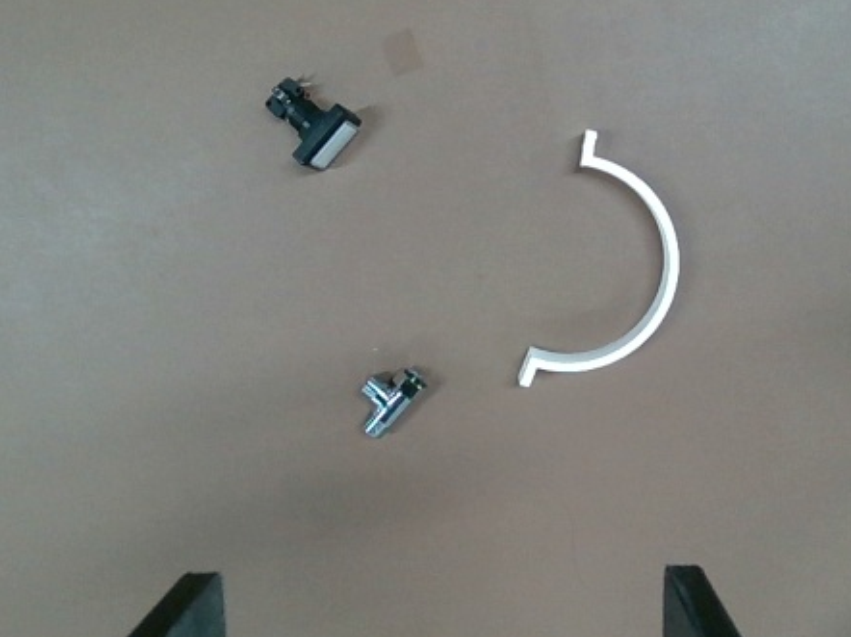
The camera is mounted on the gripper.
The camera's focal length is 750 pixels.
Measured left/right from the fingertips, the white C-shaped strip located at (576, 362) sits 71 millimetres right.
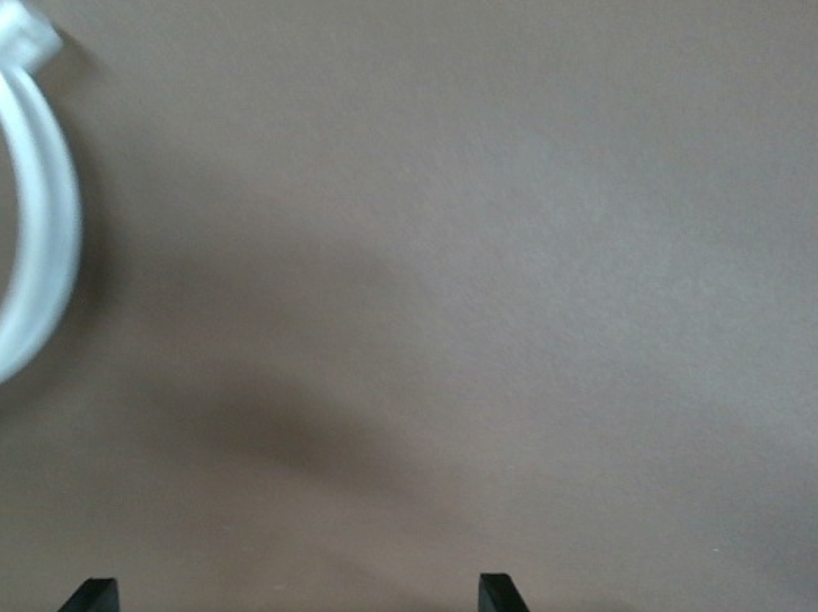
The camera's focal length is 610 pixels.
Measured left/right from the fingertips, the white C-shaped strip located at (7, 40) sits 98 millimetres left.
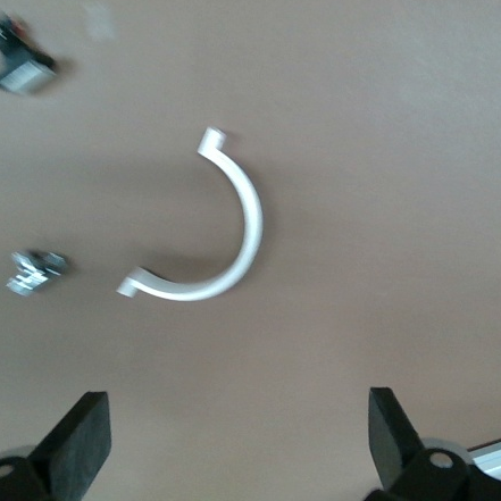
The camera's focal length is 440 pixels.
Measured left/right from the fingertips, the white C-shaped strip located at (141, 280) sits 122 millimetres left.
